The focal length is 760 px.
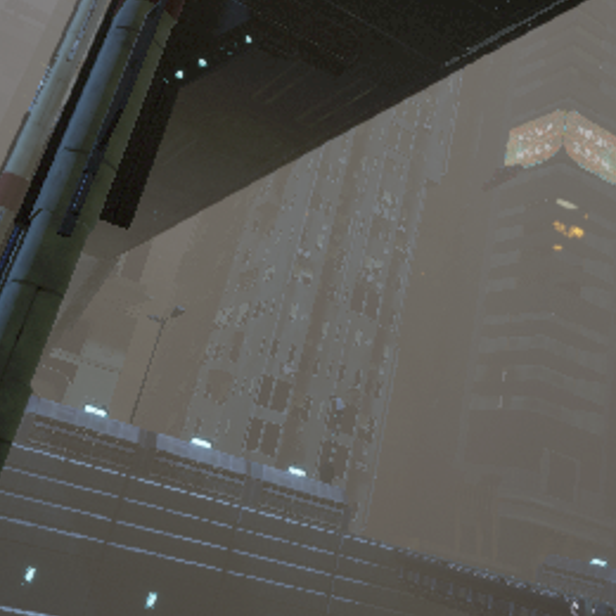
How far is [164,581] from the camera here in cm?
3813

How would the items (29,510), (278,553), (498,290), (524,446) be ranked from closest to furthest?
1. (29,510)
2. (278,553)
3. (524,446)
4. (498,290)

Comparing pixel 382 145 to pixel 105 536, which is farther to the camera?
pixel 382 145

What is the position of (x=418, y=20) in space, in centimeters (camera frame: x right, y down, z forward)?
(194, -503, 1252)

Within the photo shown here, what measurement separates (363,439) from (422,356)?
769 inches

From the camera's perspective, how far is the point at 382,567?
4379 centimetres

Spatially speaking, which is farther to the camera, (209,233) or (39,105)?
(209,233)

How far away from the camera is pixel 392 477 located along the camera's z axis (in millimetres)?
79077

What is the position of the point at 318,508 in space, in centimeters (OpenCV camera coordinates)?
(56, 996, 4299)

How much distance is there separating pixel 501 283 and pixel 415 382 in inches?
529

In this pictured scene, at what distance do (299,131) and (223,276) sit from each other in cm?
5286

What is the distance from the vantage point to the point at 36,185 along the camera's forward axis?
10.4m

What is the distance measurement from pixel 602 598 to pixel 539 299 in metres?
30.2

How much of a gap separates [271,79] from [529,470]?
60.3 m

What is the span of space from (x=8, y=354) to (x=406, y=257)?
58.8 metres

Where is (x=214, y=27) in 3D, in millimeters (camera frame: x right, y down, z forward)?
(-1532, -4633, 11790)

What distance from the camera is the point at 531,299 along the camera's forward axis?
75.0 meters

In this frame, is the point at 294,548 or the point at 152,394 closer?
the point at 294,548

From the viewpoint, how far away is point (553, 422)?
235 feet

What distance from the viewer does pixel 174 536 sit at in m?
38.3

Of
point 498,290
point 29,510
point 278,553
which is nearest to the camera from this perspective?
point 29,510

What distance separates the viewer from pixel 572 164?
3058 inches

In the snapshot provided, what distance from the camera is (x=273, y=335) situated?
57219mm
